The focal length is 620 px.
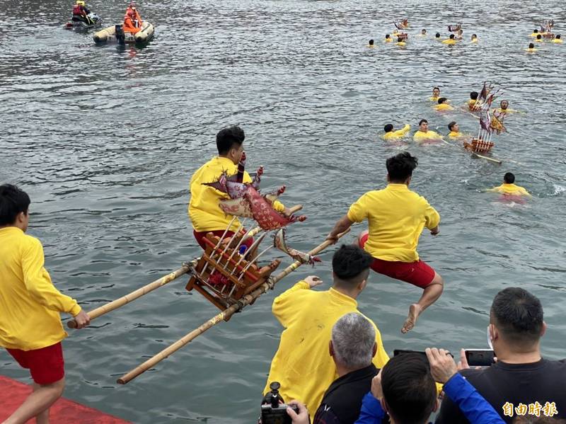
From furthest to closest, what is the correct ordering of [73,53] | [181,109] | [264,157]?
[73,53]
[181,109]
[264,157]

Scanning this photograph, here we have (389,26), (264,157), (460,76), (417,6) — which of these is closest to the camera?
(264,157)

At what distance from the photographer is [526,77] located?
2425cm

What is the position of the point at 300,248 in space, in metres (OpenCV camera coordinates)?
(0.31, 0.65, 11.10)

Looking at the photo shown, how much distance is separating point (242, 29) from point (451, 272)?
29741 millimetres

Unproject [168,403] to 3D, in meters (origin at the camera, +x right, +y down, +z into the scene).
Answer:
(-1.31, 2.20, 7.08)

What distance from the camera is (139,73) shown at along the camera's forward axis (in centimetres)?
2552

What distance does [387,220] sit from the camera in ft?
24.9

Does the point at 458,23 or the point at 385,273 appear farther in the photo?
the point at 458,23

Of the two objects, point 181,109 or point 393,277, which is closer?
point 393,277

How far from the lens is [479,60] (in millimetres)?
27703

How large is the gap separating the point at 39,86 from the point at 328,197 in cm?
1502

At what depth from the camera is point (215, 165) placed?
7.52 m

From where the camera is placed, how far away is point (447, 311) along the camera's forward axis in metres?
9.09

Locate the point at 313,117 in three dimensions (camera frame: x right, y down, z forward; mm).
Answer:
(961, -2959, 19250)

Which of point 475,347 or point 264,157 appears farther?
point 264,157

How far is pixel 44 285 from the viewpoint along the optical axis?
16.9ft

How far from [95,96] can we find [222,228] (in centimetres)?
1607

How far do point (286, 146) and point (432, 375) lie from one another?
1310 centimetres

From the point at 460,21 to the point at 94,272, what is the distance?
3379 centimetres

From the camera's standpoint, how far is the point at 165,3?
49.5m

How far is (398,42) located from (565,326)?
2490 cm

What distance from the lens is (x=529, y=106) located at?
20.2 meters
